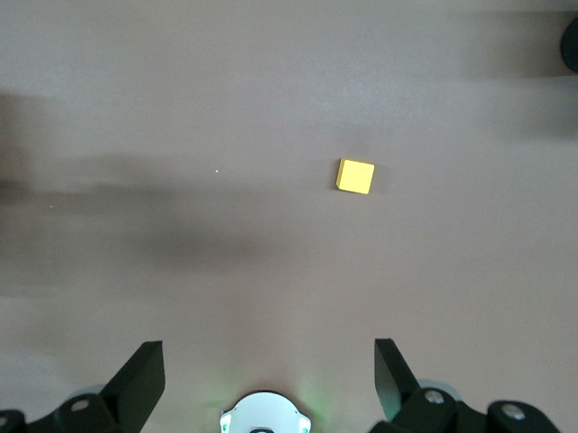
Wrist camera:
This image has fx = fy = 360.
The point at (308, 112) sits 60.7cm from the camera.
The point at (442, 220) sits 64.3cm from the camera.
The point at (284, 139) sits 61.8cm from the camera.
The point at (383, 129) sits 61.0cm from the camera.
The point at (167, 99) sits 60.9cm from the camera.
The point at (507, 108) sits 59.5cm from the camera.
